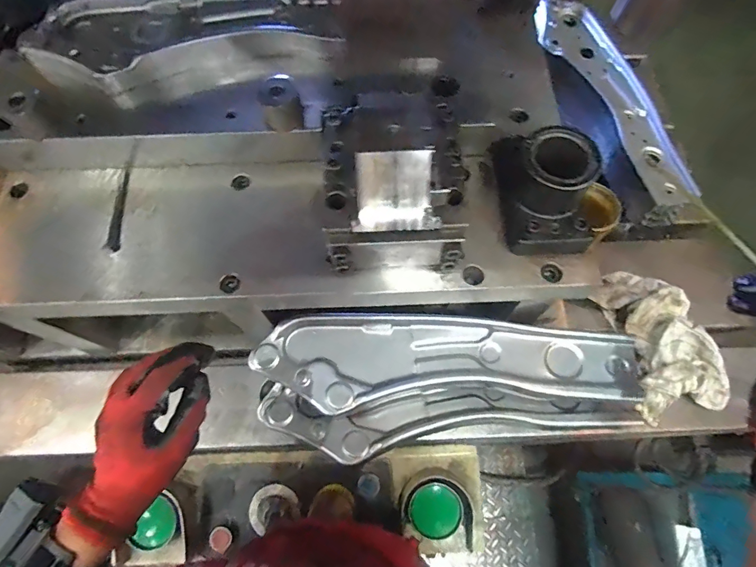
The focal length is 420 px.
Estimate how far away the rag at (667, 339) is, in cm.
59.0
